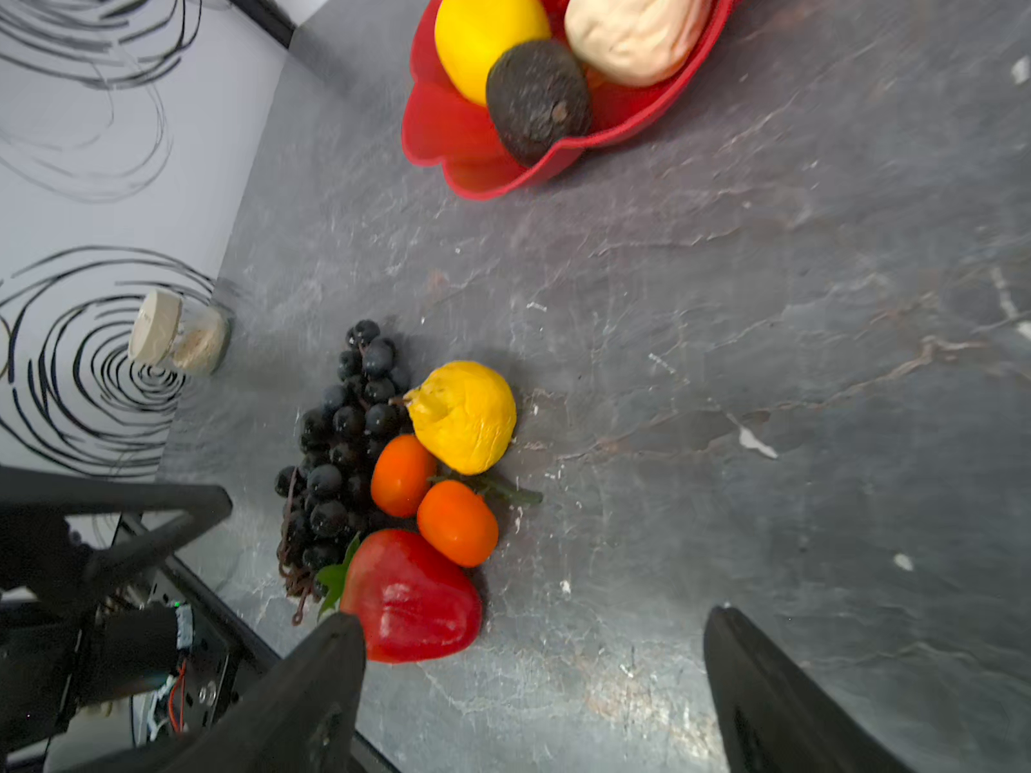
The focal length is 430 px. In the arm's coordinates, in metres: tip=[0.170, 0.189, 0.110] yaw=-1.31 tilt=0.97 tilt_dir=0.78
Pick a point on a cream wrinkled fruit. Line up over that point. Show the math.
Cream wrinkled fruit: at (634, 38)
Spot straight below the gripper: (680, 588)
Offset right in the image ~ 0.021 m (measured parallel to the ground, though from here the point appears left of the landing spot)
Offset up in the image ~ 0.218 m
Image right, in the arm's axes = (cos(yaw), sin(yaw)) = (cos(-1.31), sin(-1.31)) = (0.258, -0.966)
Image up, in the arm's axes = (-sin(yaw), cos(yaw)) = (0.966, 0.258)
Move = offset right * image right + offset up * image up = 0.021 * (0.258, -0.966) + 0.218 * (0.966, 0.258) = (0.216, 0.036) m
Target = tip + move = (0.170, 0.189) + (0.216, 0.036) = (0.386, 0.225) m
Distance to move = sqrt(0.216**2 + 0.036**2) = 0.219 m
Lined up already (within 0.02 m)? 0.219 >= 0.02, so no
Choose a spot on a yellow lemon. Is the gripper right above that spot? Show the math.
Yellow lemon: at (462, 406)
Spot straight below the gripper: (680, 588)
Offset right in the image ~ -0.083 m
Offset up in the image ~ 0.076 m
Image right, in the arm's axes = (cos(yaw), sin(yaw)) = (cos(-1.31), sin(-1.31)) = (0.258, -0.966)
Image up, in the arm's axes = (-sin(yaw), cos(yaw)) = (0.966, 0.258)
Move = offset right * image right + offset up * image up = -0.083 * (0.258, -0.966) + 0.076 * (0.966, 0.258) = (0.052, 0.100) m
Target = tip + move = (0.170, 0.189) + (0.052, 0.100) = (0.222, 0.289) m
Distance to move = sqrt(0.052**2 + 0.100**2) = 0.113 m
Lined up (within 0.02 m)? 0.113 >= 0.02, so no
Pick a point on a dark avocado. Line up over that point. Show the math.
Dark avocado: at (535, 82)
Spot straight below the gripper: (680, 588)
Offset right in the image ~ -0.024 m
Offset up in the image ~ 0.213 m
Image right, in the arm's axes = (cos(yaw), sin(yaw)) = (cos(-1.31), sin(-1.31)) = (0.258, -0.966)
Image up, in the arm's axes = (-sin(yaw), cos(yaw)) = (0.966, 0.258)
Move = offset right * image right + offset up * image up = -0.024 * (0.258, -0.966) + 0.213 * (0.966, 0.258) = (0.200, 0.078) m
Target = tip + move = (0.170, 0.189) + (0.200, 0.078) = (0.370, 0.267) m
Distance to move = sqrt(0.200**2 + 0.078**2) = 0.215 m
Lined up already (within 0.02 m)? 0.215 >= 0.02, so no
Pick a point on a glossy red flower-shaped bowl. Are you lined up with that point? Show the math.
Glossy red flower-shaped bowl: at (450, 135)
Spot straight below the gripper: (680, 588)
Offset right in the image ~ -0.110 m
Offset up in the image ~ 0.257 m
Image right, in the arm's axes = (cos(yaw), sin(yaw)) = (cos(-1.31), sin(-1.31)) = (0.258, -0.966)
Image up, in the arm's axes = (-sin(yaw), cos(yaw)) = (0.966, 0.258)
Move = offset right * image right + offset up * image up = -0.110 * (0.258, -0.966) + 0.257 * (0.966, 0.258) = (0.220, 0.173) m
Target = tip + move = (0.170, 0.189) + (0.220, 0.173) = (0.390, 0.362) m
Distance to move = sqrt(0.220**2 + 0.173**2) = 0.280 m
Lined up (within 0.02 m)? 0.280 >= 0.02, so no
